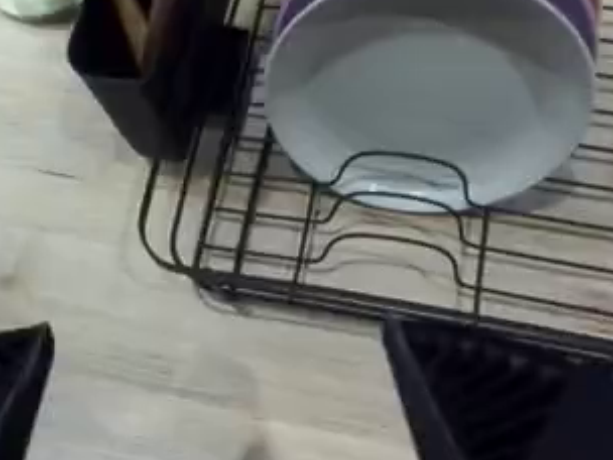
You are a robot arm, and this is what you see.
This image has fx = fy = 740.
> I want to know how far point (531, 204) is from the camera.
From where the picture was taken, point (531, 204) is about 499 mm away.
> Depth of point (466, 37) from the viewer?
From the lens, point (466, 37) is about 406 mm away.
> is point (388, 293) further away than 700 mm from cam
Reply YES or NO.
NO.
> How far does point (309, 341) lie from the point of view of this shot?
The depth at point (309, 341) is 464 mm.
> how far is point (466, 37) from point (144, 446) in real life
The distance separating point (144, 446) and point (466, 37) is roughly 298 mm.
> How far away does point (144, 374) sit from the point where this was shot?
The estimated depth of point (144, 374) from the camera is 456 mm.
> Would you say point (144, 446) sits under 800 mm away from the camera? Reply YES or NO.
YES.
